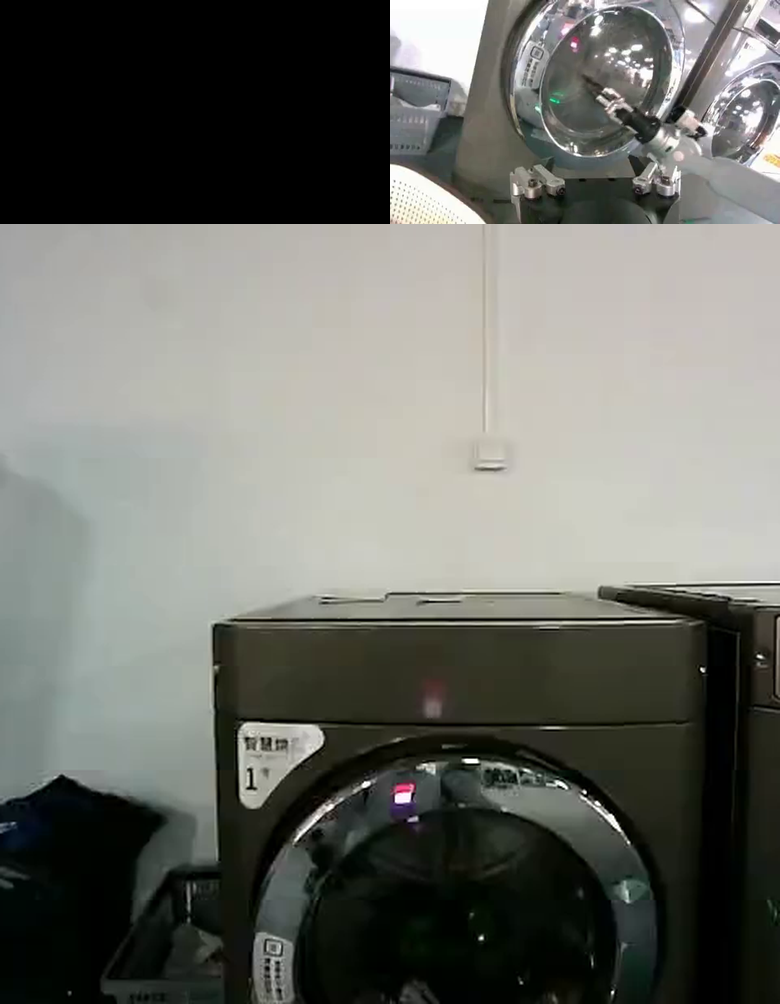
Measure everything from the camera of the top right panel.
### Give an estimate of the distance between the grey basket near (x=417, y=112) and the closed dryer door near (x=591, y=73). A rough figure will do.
593 mm

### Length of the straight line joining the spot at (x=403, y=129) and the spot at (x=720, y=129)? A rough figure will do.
1268 mm

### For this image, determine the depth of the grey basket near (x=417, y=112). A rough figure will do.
663 mm

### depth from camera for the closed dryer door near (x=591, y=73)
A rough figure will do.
563 mm

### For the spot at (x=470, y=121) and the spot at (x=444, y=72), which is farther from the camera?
The spot at (x=444, y=72)

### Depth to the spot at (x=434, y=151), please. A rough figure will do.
810 mm

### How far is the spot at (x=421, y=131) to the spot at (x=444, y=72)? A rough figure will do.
421 mm

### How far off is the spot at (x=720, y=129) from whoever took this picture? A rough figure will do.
920 mm

